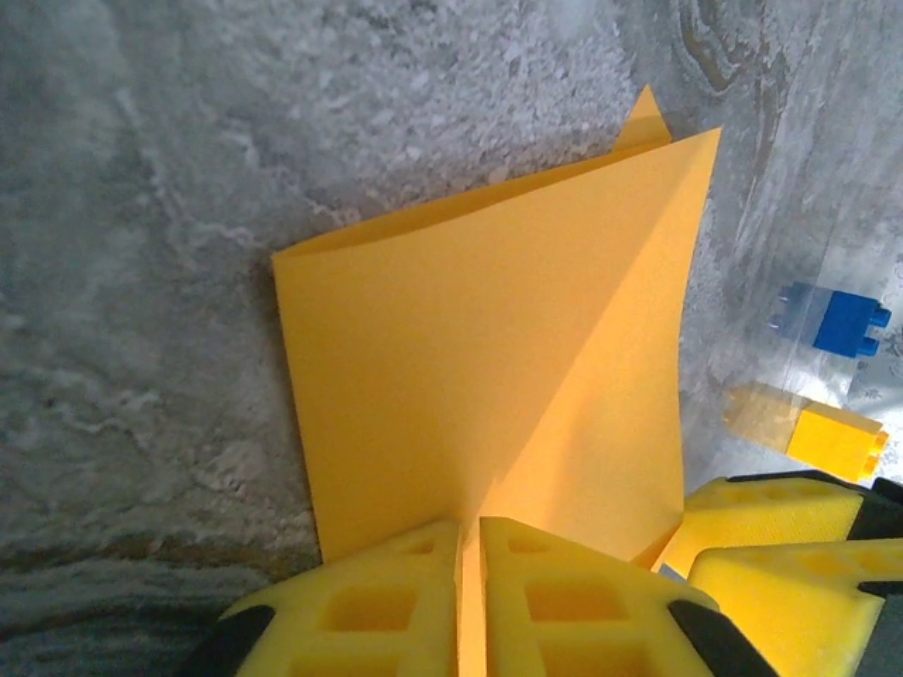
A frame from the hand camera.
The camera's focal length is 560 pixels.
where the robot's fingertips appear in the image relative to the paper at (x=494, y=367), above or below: Below.
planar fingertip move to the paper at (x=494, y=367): 4 mm right and 31 mm up.
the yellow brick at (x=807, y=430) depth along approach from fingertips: 209 mm.
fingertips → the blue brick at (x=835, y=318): 278 mm.
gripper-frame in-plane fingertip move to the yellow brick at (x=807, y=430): 208 mm right and 121 mm down.
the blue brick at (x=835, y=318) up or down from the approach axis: Down.
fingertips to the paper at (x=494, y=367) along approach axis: 6 mm.
